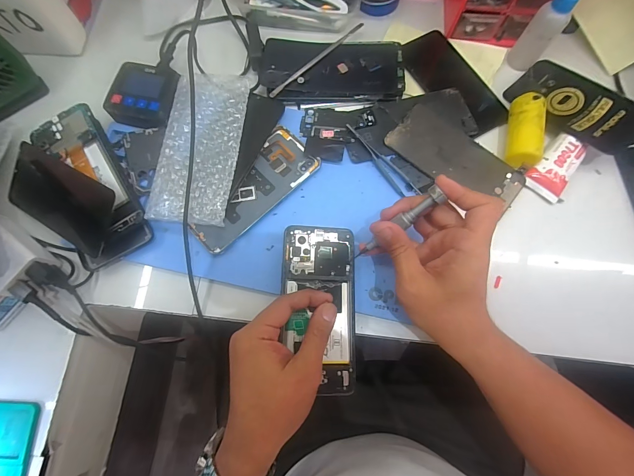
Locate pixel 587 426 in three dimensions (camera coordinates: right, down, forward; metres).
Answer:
(0.216, 0.150, 0.249)

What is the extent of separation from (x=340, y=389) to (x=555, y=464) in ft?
0.629

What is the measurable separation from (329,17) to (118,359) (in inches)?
20.22

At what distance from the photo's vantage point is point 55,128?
0.342 metres

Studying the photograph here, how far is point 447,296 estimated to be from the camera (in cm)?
24.7

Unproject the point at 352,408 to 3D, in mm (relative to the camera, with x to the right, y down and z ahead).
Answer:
(50, 243, 445)

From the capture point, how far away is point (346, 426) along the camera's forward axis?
0.434 m

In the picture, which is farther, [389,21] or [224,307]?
[389,21]

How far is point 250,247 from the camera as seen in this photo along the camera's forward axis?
0.333 meters

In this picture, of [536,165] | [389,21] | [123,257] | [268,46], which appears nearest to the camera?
[123,257]

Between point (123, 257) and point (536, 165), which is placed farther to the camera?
point (536, 165)

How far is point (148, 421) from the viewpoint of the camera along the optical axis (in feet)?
3.349

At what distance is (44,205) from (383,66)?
438 mm

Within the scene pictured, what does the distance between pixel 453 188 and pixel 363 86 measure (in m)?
0.198

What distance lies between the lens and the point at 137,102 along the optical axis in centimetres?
34.8

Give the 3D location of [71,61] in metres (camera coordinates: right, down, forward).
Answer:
(-0.319, -0.228, 0.406)

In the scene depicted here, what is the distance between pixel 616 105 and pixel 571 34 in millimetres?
155

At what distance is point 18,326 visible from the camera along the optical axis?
318 millimetres

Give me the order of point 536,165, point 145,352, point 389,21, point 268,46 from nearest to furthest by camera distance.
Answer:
point 536,165
point 268,46
point 389,21
point 145,352

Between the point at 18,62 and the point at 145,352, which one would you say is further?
the point at 145,352

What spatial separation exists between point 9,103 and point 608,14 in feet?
2.451

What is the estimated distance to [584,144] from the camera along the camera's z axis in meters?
0.354

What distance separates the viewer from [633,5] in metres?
0.378
